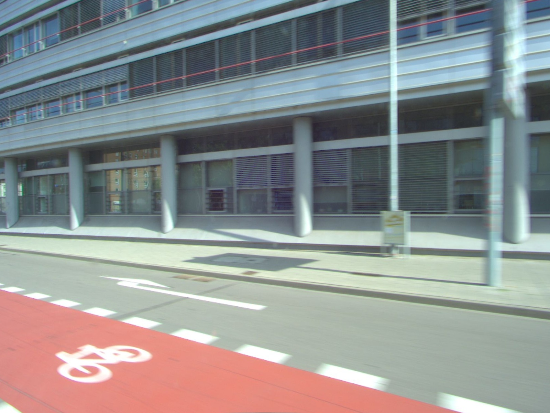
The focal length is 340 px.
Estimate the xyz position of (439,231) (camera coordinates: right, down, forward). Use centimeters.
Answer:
(483, 71, 1010)

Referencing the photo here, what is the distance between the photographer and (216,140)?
548 inches

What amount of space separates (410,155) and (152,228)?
34.6 ft

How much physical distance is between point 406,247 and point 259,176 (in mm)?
5762

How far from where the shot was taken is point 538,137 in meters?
9.78

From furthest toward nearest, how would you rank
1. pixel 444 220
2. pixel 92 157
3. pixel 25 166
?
pixel 25 166, pixel 92 157, pixel 444 220

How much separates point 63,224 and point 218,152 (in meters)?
9.82

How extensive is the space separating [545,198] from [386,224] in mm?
4409

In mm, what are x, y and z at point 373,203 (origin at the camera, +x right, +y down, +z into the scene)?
(3214, -74, 11192)

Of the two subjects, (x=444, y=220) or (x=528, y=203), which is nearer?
(x=528, y=203)

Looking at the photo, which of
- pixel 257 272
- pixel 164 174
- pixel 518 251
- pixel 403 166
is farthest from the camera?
pixel 164 174

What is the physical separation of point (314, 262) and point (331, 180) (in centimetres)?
367

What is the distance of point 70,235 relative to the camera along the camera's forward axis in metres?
16.3

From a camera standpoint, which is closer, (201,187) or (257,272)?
(257,272)

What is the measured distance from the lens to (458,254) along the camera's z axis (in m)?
9.55

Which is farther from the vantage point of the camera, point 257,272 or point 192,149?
point 192,149

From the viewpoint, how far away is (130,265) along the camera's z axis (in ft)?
31.7

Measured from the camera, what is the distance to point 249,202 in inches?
523

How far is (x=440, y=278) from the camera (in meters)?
7.06

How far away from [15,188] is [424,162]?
21.5 meters

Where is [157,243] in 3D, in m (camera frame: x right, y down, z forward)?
(-4.89, 1.46, 13.85)

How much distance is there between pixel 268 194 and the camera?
42.4ft

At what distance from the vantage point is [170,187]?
1398cm
